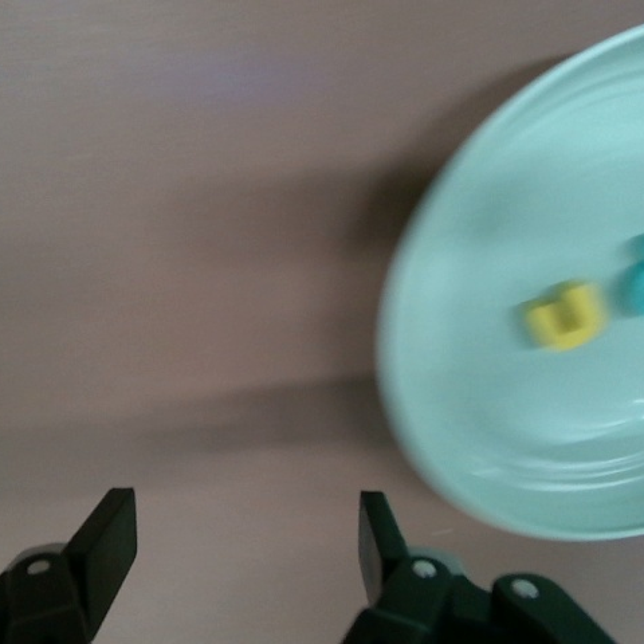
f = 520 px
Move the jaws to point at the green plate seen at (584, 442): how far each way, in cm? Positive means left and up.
-14.2, 0.1

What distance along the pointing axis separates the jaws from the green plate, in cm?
6.1

